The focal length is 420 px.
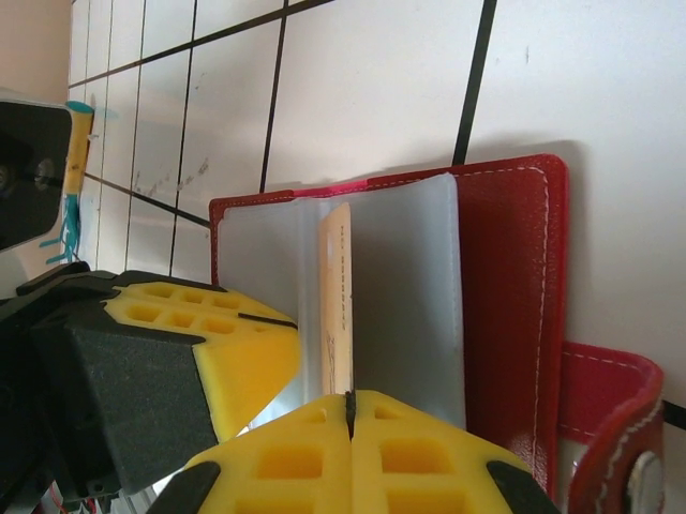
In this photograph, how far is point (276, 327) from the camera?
5.64 inches

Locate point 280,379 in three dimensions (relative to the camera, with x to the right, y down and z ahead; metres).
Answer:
(-0.021, 0.039, 0.141)

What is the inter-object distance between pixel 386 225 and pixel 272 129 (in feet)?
0.291

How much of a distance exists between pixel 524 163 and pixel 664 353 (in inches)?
1.92

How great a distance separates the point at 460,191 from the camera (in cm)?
11.2

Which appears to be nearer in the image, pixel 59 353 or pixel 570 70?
pixel 570 70

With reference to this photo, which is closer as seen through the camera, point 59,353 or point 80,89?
point 59,353

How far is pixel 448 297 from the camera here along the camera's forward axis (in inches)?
4.15

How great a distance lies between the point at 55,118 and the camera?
133 millimetres

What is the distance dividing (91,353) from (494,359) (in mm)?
109

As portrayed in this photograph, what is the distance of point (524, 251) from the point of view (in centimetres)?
9.9

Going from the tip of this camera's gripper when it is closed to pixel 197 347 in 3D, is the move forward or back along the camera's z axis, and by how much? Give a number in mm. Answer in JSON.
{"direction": "forward", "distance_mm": 26}

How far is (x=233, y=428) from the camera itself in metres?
0.128

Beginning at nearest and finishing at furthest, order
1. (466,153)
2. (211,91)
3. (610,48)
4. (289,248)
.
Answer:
(610,48)
(466,153)
(289,248)
(211,91)

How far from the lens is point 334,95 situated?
153 mm

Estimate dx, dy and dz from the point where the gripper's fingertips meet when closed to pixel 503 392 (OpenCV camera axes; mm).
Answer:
(38, -2, 11)

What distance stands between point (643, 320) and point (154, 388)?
123 mm

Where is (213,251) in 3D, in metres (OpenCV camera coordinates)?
(-0.066, -0.005, 0.216)

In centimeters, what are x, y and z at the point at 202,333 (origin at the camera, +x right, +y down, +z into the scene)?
(-4.3, 2.2, 12.9)

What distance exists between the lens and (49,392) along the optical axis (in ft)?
0.404

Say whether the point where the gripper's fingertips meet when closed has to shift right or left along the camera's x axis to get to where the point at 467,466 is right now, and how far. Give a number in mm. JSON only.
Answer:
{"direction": "right", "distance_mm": 16}

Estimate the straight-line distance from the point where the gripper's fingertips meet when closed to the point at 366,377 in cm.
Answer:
3.6

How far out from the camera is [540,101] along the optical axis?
0.098 m

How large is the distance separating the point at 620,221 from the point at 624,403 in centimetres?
3.6

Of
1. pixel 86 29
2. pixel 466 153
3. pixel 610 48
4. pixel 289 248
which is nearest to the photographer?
pixel 610 48

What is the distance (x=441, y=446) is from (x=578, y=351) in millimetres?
43

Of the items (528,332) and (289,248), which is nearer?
(528,332)
